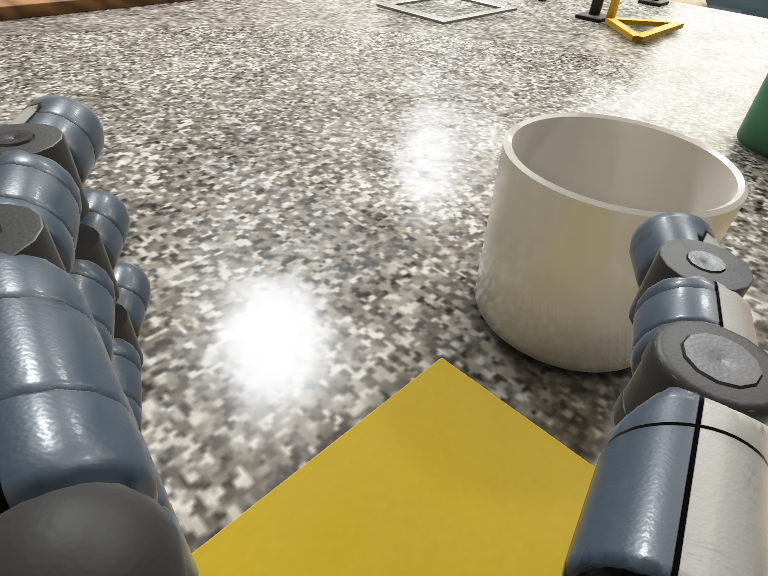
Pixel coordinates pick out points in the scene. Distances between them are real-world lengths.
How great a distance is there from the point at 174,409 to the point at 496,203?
17.9 cm

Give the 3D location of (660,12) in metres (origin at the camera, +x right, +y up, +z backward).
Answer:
(0.563, 0.561, -1.031)

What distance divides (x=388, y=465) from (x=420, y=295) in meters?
0.131

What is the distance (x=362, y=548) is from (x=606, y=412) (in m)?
0.139

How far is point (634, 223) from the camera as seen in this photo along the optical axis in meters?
0.198

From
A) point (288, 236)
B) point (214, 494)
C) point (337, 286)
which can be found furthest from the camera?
point (288, 236)

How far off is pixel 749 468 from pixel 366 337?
207 millimetres

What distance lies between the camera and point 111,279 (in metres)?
0.115

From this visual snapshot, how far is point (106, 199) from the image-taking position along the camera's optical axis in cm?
12.5

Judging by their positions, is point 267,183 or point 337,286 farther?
point 267,183

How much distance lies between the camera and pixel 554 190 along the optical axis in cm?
20.7

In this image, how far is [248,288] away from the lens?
0.968 ft

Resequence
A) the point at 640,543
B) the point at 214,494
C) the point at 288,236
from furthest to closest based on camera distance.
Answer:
the point at 288,236 > the point at 214,494 > the point at 640,543

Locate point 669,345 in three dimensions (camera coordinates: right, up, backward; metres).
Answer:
(0.051, -0.010, -0.090)

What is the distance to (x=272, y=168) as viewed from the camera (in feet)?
1.352

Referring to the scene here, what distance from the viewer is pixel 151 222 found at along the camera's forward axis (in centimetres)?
34.2

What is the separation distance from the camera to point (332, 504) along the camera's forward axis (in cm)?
17.2

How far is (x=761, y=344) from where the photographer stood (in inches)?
11.13

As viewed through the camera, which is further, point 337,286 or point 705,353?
point 337,286

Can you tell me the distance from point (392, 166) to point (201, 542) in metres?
0.320

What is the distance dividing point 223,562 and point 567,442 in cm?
15.0

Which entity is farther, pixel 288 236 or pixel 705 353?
pixel 288 236

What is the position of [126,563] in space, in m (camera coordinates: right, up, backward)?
(-0.020, -0.022, -0.040)
